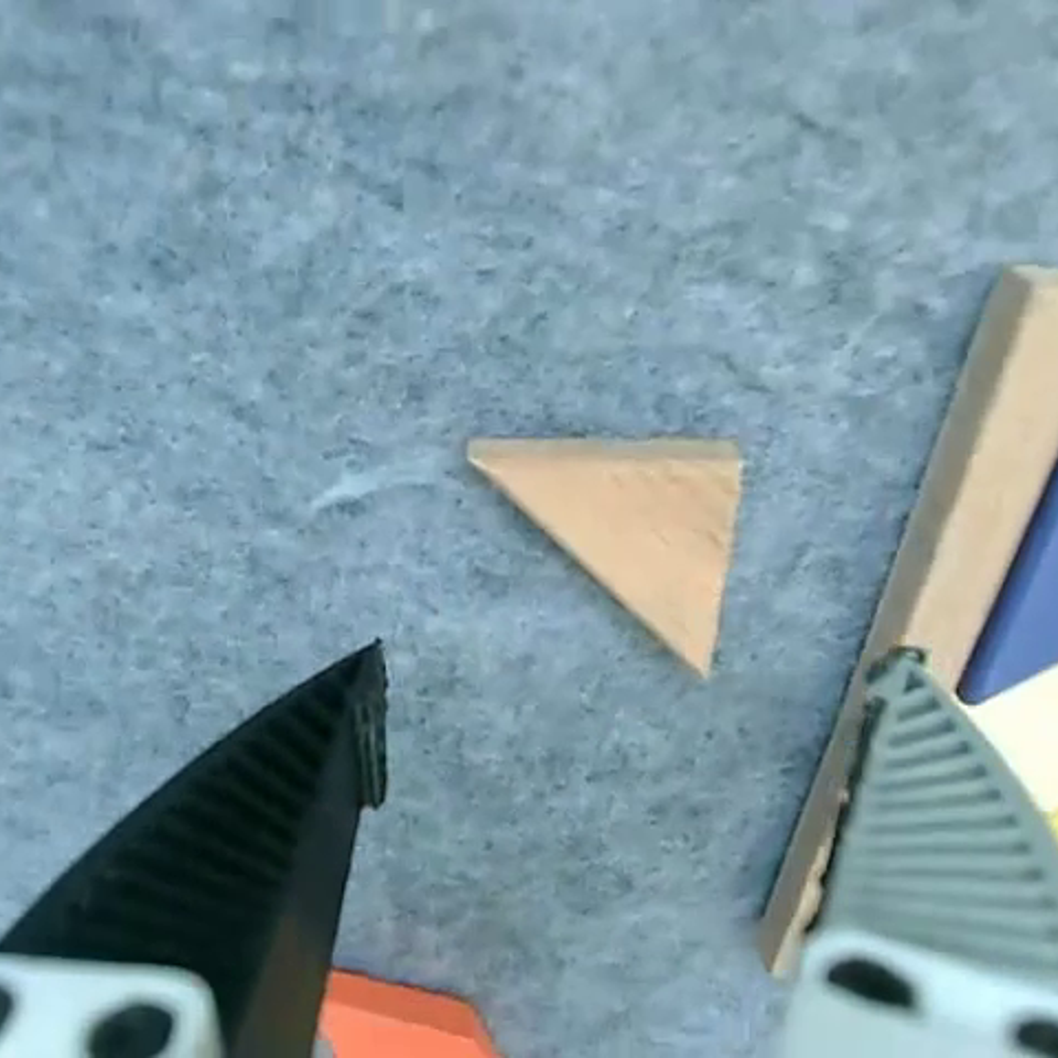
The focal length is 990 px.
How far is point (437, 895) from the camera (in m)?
0.177
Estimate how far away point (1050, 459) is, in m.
0.121
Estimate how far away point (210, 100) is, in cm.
11.4
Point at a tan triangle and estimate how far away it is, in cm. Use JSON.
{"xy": [642, 512], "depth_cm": 12.7}
